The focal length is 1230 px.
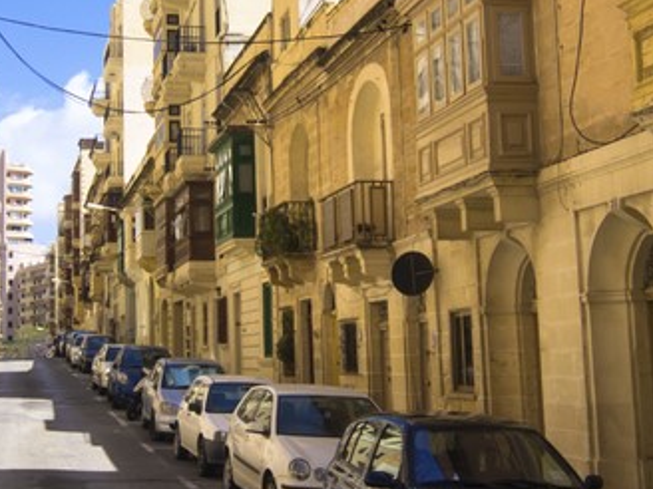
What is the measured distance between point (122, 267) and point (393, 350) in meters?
47.9

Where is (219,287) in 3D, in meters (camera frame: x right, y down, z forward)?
(-3.27, 1.29, 37.81)

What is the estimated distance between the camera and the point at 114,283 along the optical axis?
76730 mm

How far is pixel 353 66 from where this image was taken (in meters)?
23.2

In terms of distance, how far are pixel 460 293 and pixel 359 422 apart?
6068mm

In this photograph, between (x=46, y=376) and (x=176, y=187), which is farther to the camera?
(x=46, y=376)

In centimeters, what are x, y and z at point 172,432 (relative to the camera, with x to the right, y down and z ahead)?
(-310, 375, 2491)

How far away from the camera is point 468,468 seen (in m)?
10.0

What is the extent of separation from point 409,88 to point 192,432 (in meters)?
6.63

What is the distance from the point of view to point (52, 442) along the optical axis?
78.9 ft

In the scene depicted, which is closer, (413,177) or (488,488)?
(488,488)

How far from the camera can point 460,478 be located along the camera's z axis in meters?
9.90

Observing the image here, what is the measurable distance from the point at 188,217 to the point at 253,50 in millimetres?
8440

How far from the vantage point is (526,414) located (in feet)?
52.2

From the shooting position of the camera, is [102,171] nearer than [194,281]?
No

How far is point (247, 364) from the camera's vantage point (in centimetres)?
3411

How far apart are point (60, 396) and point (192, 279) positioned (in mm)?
5516

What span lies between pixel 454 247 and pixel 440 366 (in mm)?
1822

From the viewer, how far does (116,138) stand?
233ft

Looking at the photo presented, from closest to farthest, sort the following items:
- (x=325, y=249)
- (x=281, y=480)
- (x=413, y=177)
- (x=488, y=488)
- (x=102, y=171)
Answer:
(x=488, y=488) < (x=281, y=480) < (x=413, y=177) < (x=325, y=249) < (x=102, y=171)

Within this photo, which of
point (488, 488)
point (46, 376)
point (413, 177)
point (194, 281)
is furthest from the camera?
point (46, 376)

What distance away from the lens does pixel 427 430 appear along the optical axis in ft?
34.0

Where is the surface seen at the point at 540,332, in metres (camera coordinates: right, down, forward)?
(2.57, 1.05, 14.95)
